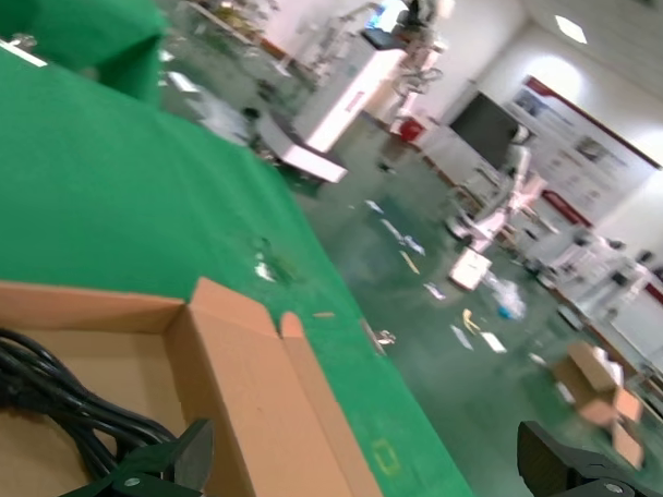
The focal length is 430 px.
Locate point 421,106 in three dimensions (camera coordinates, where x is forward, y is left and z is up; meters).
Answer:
(7.183, -1.523, 2.408)

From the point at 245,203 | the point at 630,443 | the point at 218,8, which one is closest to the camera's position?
the point at 245,203

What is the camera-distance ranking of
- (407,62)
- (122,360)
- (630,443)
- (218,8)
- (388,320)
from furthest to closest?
1. (218,8)
2. (630,443)
3. (407,62)
4. (388,320)
5. (122,360)

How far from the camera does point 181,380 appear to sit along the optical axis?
1.409 feet

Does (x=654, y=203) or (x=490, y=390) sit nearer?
(x=490, y=390)

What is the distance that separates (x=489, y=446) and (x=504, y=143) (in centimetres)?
501.2

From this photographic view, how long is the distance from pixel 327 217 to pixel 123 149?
8.699 feet

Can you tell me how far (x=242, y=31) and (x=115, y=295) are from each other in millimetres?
6101

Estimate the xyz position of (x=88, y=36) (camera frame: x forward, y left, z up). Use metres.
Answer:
(1.156, 0.656, 0.574)

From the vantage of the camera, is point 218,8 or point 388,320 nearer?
point 388,320

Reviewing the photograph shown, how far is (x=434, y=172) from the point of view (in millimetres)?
7017

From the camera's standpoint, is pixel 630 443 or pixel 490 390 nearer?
pixel 490 390

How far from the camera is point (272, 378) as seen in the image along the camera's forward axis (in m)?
0.499

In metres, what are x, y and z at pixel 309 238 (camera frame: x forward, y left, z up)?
(0.893, 0.046, 0.022)

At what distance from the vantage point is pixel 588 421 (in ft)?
11.920

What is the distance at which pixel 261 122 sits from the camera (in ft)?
10.443

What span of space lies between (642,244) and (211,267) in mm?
6758

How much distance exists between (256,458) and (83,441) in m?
0.138

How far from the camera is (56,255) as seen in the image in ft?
1.483

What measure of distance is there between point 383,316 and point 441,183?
472.6cm

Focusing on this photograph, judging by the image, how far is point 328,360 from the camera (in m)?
0.634

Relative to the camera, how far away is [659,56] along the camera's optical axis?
17.239 feet

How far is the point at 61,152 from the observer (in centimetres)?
57.6
